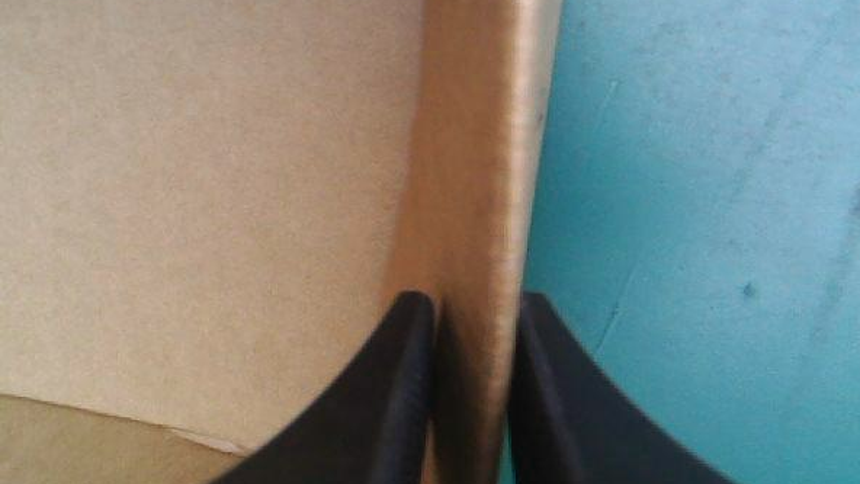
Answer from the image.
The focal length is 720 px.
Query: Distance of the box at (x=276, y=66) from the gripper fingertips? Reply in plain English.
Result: About 10.9 centimeters.
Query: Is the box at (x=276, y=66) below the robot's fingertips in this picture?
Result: No.
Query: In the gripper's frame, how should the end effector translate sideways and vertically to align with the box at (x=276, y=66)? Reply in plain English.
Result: Shift 5.3 centimeters left and 2.7 centimeters up.
